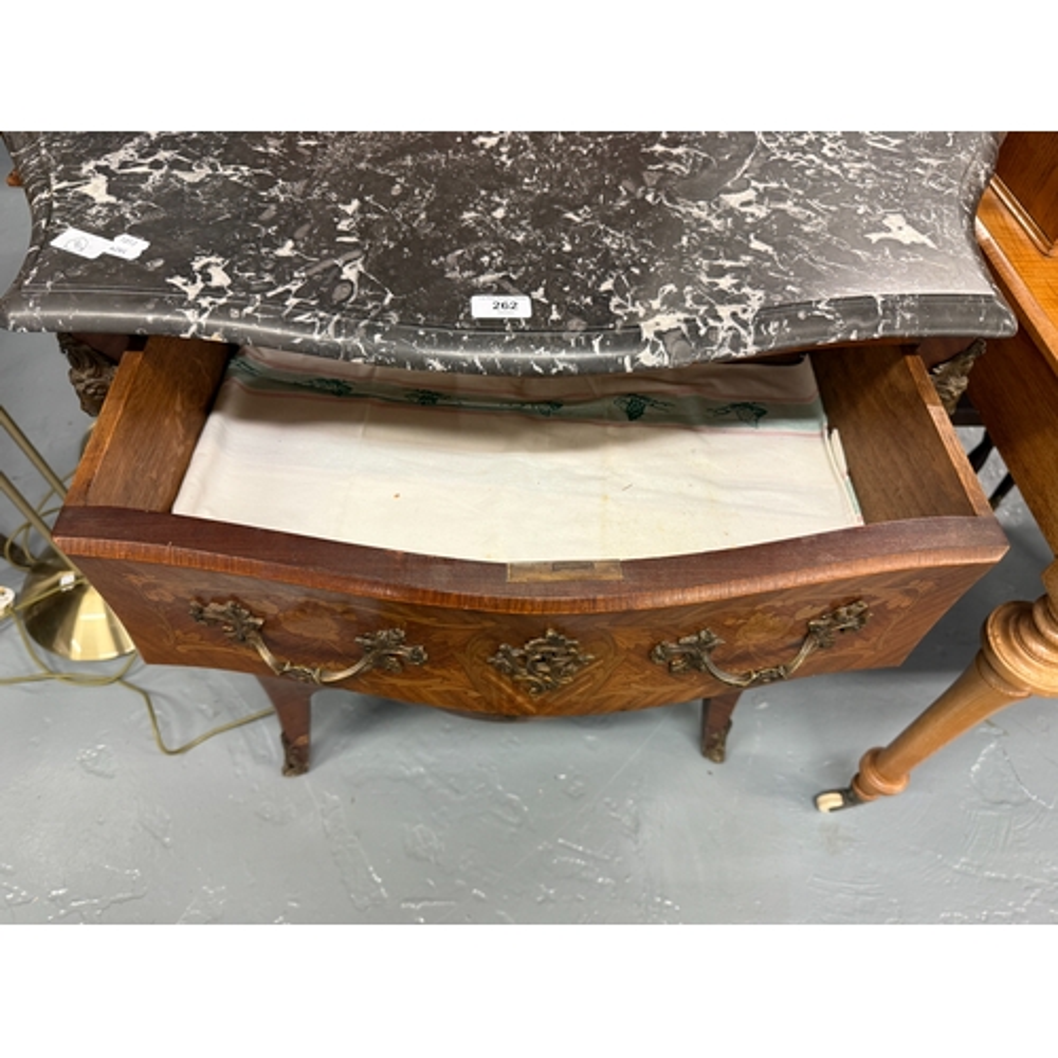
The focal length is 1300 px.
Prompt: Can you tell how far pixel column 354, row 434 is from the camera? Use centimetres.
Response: 103 cm

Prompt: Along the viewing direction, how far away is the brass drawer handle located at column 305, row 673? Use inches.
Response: 36 in

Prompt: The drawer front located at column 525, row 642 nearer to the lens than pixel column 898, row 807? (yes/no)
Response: Yes

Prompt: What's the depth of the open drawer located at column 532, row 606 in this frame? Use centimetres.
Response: 80 cm

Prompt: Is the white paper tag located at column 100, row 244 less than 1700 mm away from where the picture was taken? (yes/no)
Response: Yes

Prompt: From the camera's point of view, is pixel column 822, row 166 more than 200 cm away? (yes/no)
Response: No

